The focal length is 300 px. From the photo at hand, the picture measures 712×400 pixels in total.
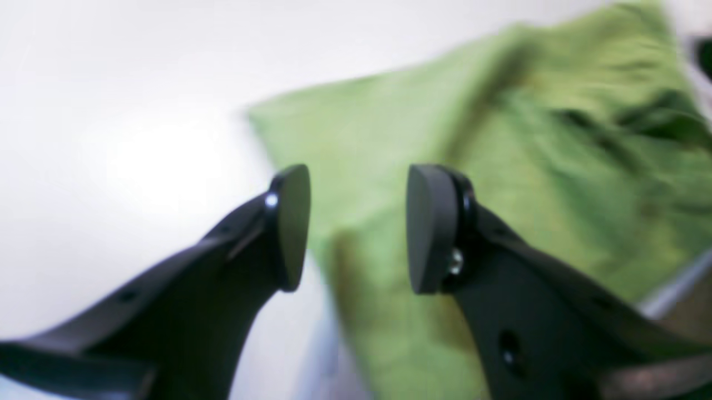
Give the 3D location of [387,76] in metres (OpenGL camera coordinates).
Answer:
(0.019, 0.091, -0.217)

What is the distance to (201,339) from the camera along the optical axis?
0.062m

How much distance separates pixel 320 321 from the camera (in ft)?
0.516

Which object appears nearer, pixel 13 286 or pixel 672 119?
pixel 13 286

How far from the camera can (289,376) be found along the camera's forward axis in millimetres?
147

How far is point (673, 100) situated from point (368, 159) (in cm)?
28.3

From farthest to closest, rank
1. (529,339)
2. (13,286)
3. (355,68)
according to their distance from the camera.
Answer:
(355,68) → (13,286) → (529,339)

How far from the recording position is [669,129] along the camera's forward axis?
0.842 ft

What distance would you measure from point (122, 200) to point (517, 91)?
0.278m

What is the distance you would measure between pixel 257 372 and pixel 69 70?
0.638 ft

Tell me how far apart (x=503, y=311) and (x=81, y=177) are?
19.7 cm

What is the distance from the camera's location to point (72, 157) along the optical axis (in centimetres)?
15.3

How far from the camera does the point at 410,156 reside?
19.9 cm

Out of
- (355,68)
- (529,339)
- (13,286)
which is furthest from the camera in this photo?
(355,68)

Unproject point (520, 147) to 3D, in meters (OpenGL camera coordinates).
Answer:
(0.121, 0.043, -0.231)

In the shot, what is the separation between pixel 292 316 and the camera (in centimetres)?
15.5

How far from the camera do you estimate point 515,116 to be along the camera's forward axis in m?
0.237

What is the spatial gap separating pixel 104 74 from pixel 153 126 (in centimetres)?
4.4

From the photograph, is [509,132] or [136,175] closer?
[136,175]

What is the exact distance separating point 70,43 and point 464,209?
23.6 centimetres

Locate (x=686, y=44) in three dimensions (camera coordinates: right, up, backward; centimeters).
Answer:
(34.8, 17.1, -31.5)

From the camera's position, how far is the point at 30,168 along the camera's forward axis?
14.6 cm

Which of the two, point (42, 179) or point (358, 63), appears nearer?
point (42, 179)
